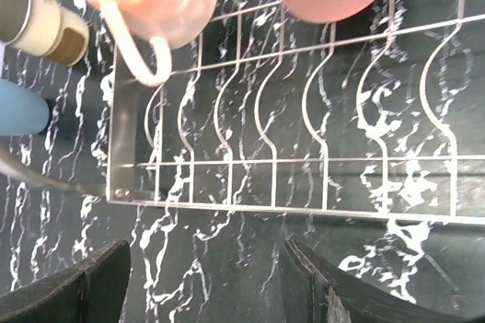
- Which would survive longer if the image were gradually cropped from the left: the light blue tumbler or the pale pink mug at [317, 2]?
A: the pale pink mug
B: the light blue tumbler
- A
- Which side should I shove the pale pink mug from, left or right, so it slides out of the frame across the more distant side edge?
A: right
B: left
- A
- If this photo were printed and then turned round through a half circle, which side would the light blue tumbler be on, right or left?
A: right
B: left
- A
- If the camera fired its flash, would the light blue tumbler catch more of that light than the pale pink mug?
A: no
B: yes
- A
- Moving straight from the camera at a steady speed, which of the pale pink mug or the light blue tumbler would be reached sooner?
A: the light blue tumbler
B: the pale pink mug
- B
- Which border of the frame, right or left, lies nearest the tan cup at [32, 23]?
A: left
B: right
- A
